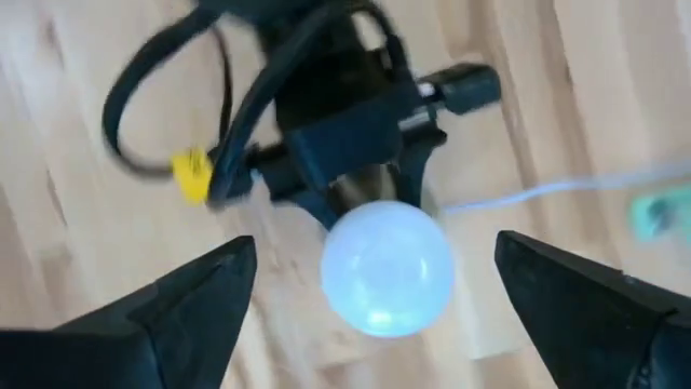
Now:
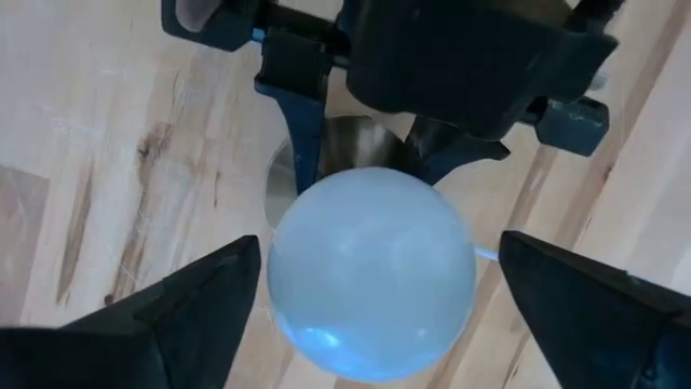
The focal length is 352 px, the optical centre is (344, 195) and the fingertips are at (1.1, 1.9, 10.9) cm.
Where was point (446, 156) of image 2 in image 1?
[410, 163]
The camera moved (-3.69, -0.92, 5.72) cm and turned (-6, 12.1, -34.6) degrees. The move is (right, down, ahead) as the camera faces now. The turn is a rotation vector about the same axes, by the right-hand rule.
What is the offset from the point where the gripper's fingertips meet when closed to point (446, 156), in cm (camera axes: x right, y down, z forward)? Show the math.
Same point in image 1: (410, 163)
Lens distortion: small
With the camera's turn undone = (410, 163) rotated by (6, -12.1, 34.6) degrees = (357, 150)
Disparity in x = 357 − 446 = -89 px
Pixels from centre = 357 − 344 = 13 px
Depth = (focal length × move right − pixels from centre × move ahead) ÷ disparity = (352 × (-3.69) − 13 × 5.72) ÷ (-89) = (-1298.88 − 74.36) ÷ (-89) = -1373.24 ÷ (-89) = 15.4 cm
Right of the camera = (x − centre x) × depth ÷ focal length = (446 − 344) × 15.4 ÷ 352 = 4.5 cm
Down from the camera = (y − centre y) × depth ÷ focal length = (156 − 195) × 15.4 ÷ 352 = -1.7 cm
From the fingertips = (right, down, depth) − fingertips = (4.5, -1.7, 15.4) − (1.1, 1.9, 10.9) = (3.4, -3.6, 4.5) cm
Between the fingers? no
